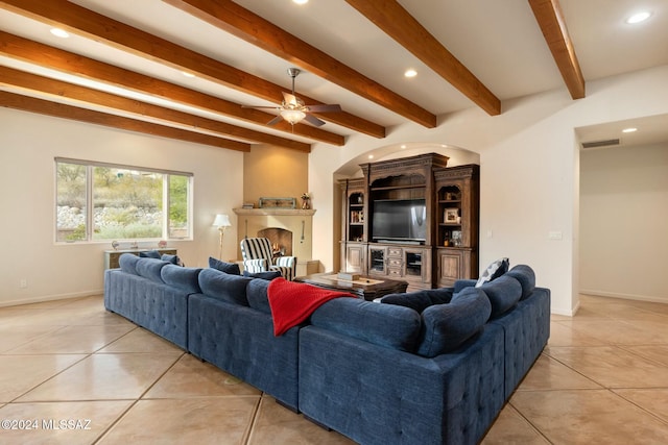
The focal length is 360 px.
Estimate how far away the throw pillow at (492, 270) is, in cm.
323.6
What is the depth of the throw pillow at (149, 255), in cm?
472.7
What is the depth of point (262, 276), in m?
3.076
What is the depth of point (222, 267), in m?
3.332
